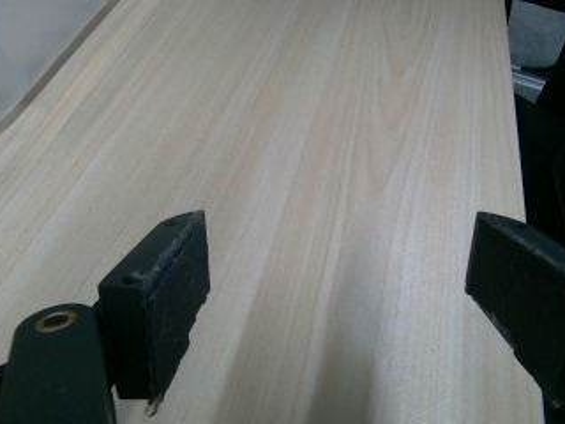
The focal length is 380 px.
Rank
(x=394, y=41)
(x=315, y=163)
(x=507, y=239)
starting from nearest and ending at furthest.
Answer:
(x=507, y=239) → (x=315, y=163) → (x=394, y=41)

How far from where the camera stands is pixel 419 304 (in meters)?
0.144

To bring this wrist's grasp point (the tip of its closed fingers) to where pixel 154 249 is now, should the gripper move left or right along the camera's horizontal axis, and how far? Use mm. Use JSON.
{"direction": "left", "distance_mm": 41}

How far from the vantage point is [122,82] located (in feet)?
0.618

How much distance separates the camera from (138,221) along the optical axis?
152 millimetres

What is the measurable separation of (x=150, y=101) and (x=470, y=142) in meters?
0.159

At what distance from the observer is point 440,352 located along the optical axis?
0.442 ft

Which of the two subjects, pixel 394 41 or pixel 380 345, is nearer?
pixel 380 345

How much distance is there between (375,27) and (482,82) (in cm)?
7.3

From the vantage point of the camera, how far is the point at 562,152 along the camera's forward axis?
26.8 cm

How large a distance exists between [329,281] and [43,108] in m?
0.146

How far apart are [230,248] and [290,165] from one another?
0.048m

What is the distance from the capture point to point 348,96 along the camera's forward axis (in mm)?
199

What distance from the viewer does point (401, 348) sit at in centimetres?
13.5

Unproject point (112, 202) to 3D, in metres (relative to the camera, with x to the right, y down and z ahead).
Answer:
(-0.067, -0.004, 0.155)

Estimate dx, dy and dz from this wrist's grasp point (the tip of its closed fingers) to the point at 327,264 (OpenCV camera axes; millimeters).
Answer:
(1, 13, 36)

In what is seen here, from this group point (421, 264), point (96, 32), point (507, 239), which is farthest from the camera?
point (96, 32)

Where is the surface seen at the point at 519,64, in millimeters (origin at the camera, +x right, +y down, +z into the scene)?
(766, -476, 1183)

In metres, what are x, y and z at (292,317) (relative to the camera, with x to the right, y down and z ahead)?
(0.004, 0.038, 0.138)

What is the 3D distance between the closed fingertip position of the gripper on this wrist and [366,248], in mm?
46

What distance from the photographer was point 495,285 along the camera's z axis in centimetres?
8.4

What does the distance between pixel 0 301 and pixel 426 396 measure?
146 millimetres

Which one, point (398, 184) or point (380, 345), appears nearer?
point (380, 345)

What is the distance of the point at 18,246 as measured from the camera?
14.2 centimetres

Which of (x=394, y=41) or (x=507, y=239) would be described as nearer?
(x=507, y=239)

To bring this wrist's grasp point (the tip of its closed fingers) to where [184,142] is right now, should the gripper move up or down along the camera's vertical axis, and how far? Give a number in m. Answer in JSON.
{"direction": "up", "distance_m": 0.039}

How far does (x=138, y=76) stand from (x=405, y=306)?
0.162m
